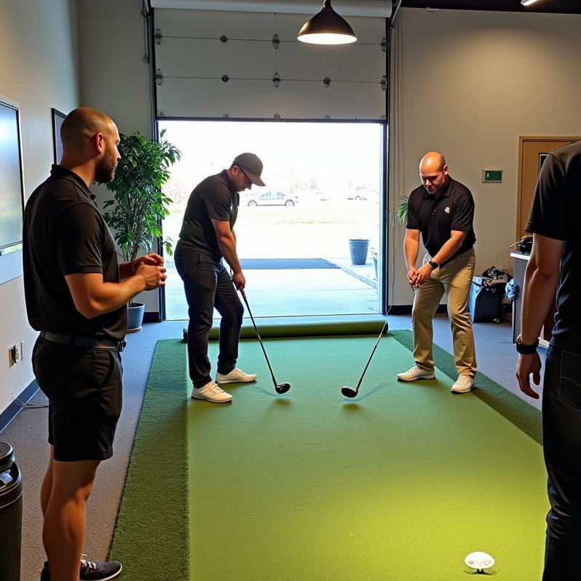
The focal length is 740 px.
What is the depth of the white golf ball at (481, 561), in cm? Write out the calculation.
Edges: (464, 561), (495, 561)
True span ≈ 11.7 cm
Span in pixels = 495 - 464 = 31 px
Distance = focal length × true span / span in pixels = 740 × 11.7 / 31 = 279.3 cm
